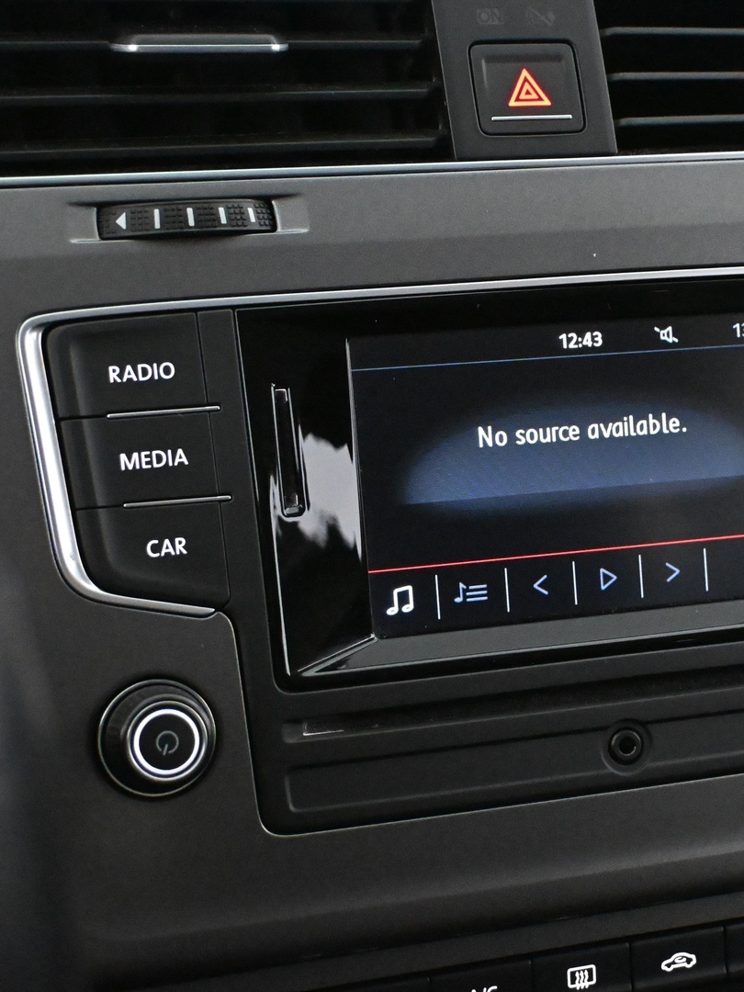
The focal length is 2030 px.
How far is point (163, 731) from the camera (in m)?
0.403
